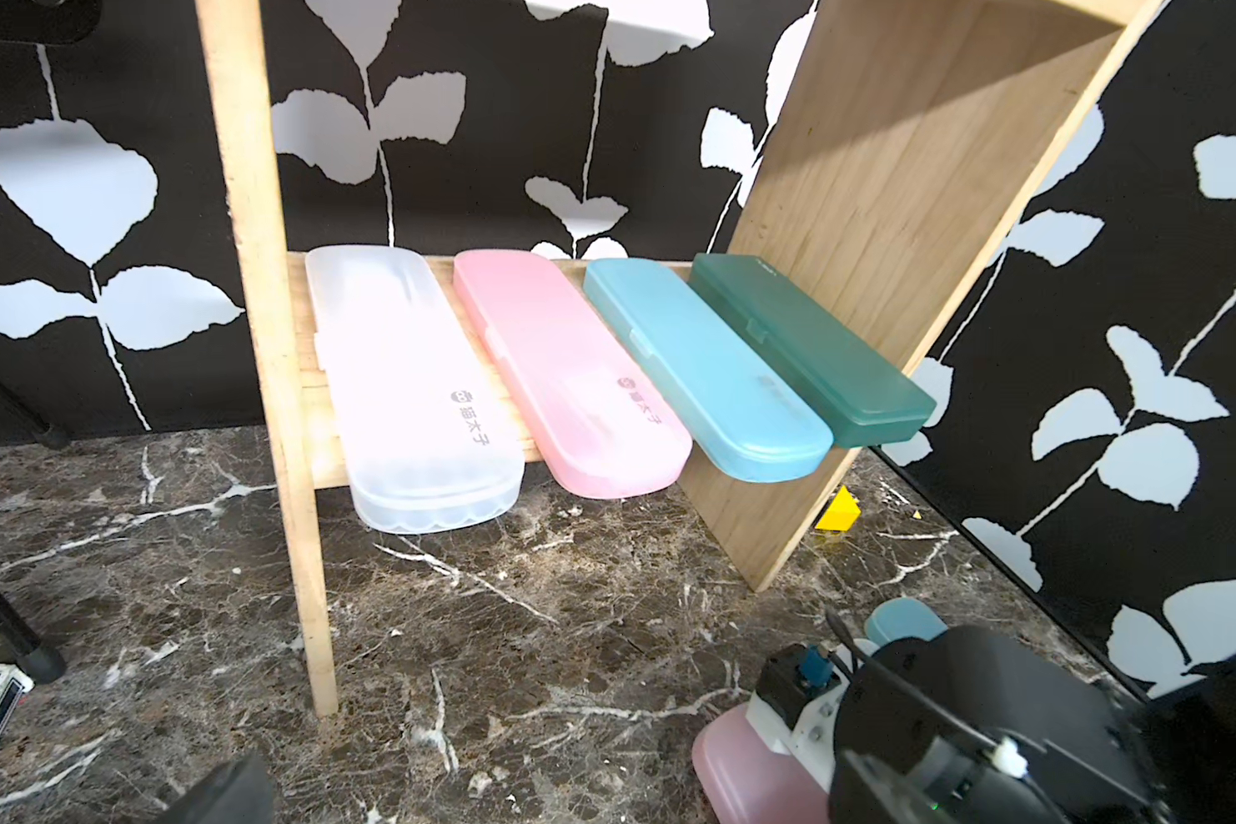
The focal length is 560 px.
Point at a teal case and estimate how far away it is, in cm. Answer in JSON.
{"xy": [870, 404], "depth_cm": 32.7}
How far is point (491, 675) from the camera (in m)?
0.42
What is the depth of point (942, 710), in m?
0.17
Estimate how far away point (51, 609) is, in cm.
39.1
